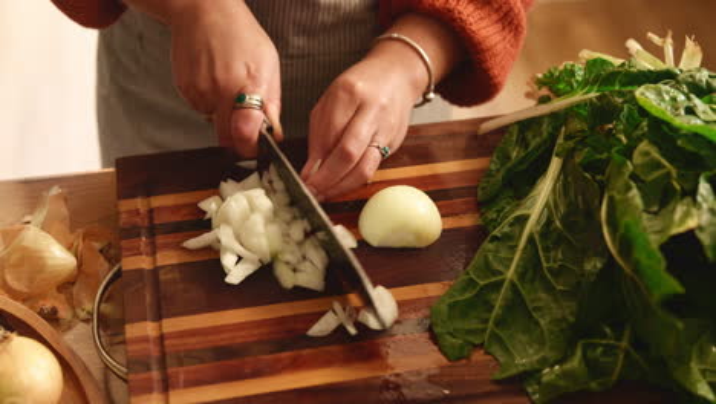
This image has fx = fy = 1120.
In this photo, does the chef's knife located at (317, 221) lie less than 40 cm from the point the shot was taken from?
No.

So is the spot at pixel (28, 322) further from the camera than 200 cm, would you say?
No.

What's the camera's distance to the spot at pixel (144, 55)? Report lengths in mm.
Approx. 1196 mm.

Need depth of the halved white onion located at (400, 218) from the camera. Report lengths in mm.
Approx. 1031 mm.

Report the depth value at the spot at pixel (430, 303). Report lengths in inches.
Approx. 39.6 in.

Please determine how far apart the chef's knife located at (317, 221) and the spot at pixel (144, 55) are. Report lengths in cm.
Approx. 32.7 cm.

